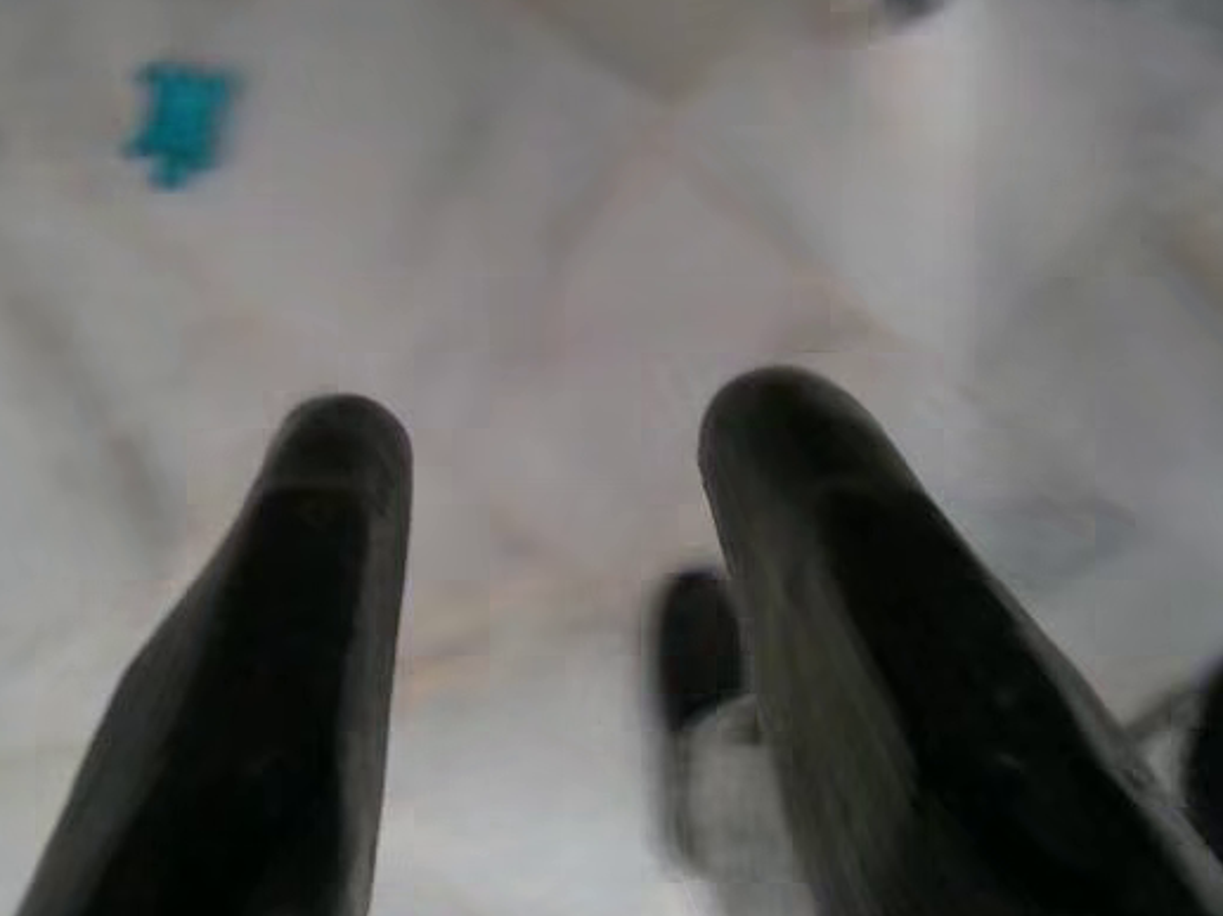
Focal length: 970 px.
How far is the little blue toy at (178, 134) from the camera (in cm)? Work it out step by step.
Physical size ≈ 9.2 cm
Opposite edges: (170, 187), (190, 66)
Apparent size = √((190 - 170)² + (187 - 66)²) = 123 px
Depth = focal length · physical size / apparent size = 970 · 9.2 / 123 = 72.6 cm
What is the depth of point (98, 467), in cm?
68.5
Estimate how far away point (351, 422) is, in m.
0.091
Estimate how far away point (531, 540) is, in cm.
62.2
